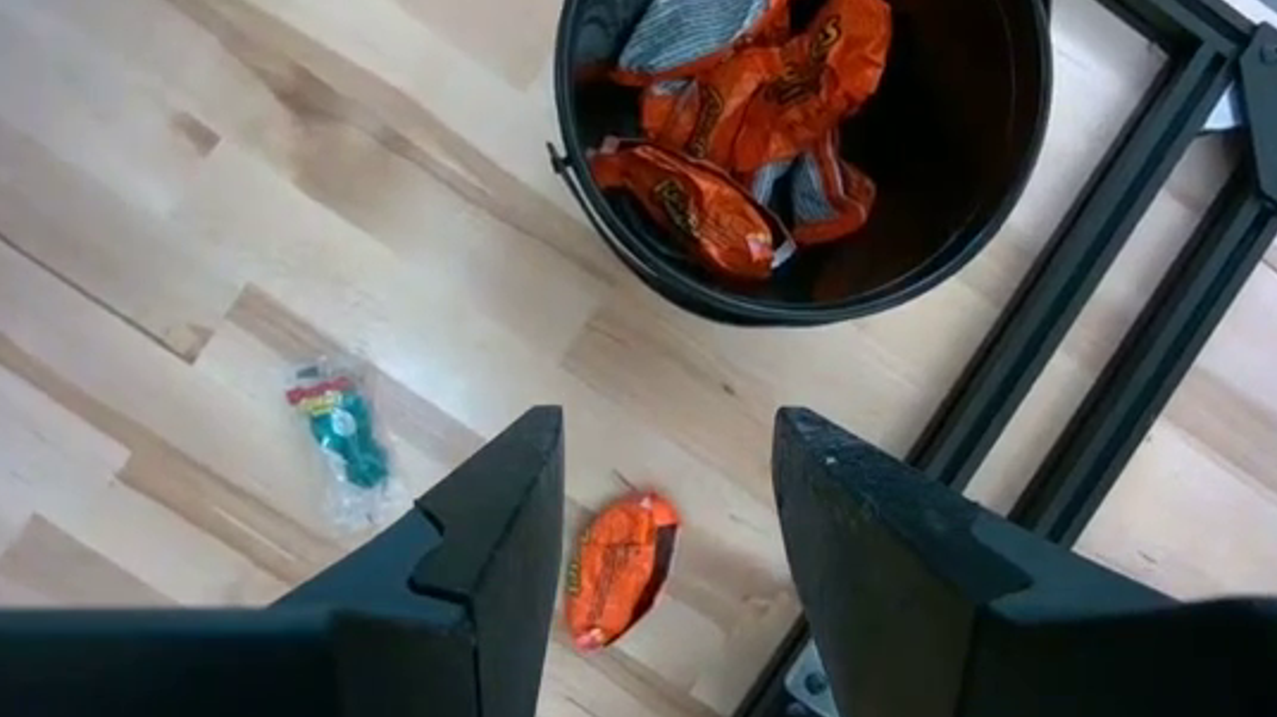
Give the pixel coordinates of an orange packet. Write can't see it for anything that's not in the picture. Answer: (620, 568)
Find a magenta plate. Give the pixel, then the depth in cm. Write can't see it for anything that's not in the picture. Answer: can't see it
